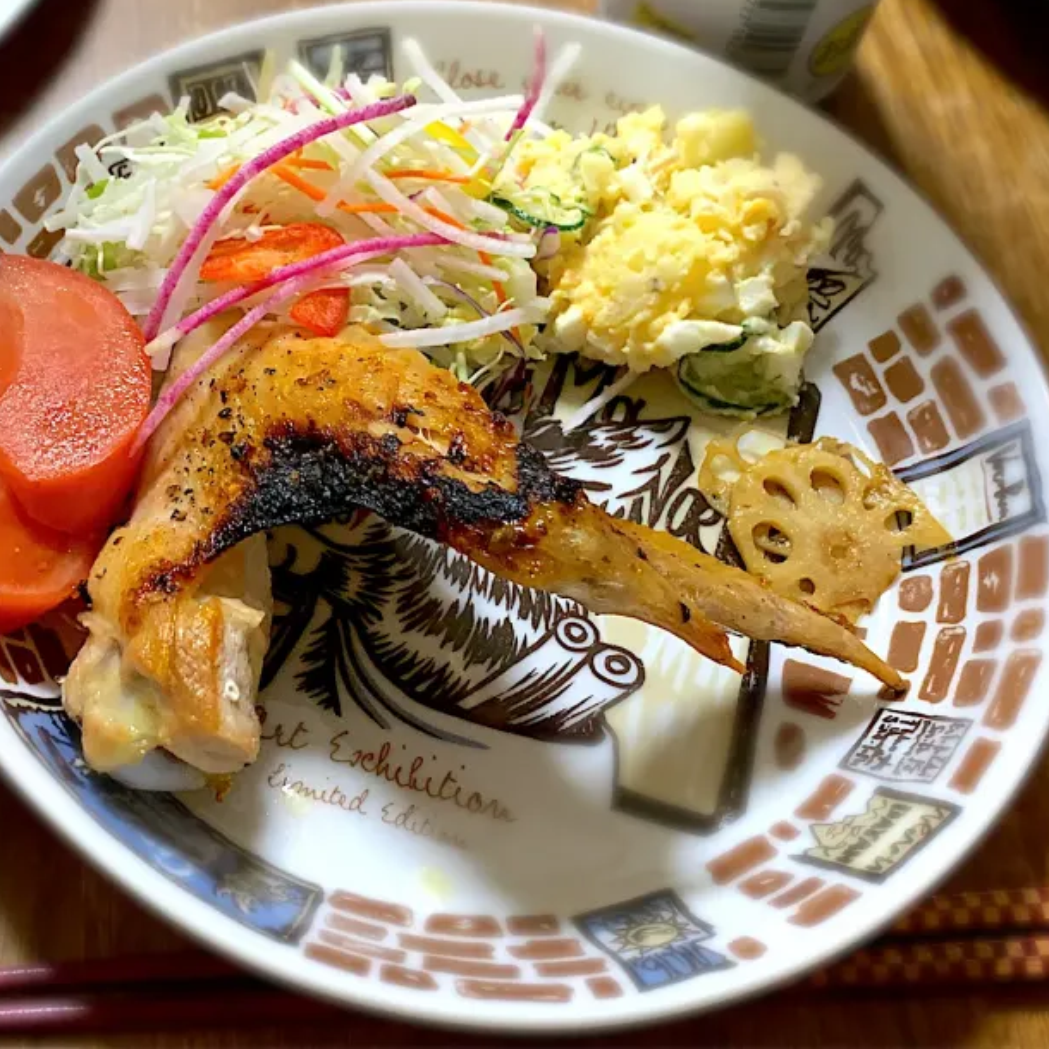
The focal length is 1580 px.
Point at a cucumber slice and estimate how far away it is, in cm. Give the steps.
Position in the image: (745, 374)
Edge pixels: (678, 384), (802, 363)
Apparent size = √((802 - 678)² + (384 - 363)²) = 126 px
True size ≈ 2.8 cm
Depth = focal length × true size / apparent size = 1580 × 2.8 / 126 = 35.1 cm
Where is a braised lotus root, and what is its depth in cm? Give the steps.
Position in the image: (819, 521)
Edge pixels: (700, 470), (941, 545)
Apparent size = √((941 - 700)² + (545 - 470)²) = 252 px
True size ≈ 5.3 cm
Depth = focal length × true size / apparent size = 1580 × 5.3 / 252 = 33.2 cm
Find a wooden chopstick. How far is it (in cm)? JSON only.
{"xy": [121, 1012], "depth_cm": 29.1}
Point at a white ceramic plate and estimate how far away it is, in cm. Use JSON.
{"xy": [642, 733], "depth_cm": 31.4}
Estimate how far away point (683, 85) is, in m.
0.375
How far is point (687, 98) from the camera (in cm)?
37.6
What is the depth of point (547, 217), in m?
0.358
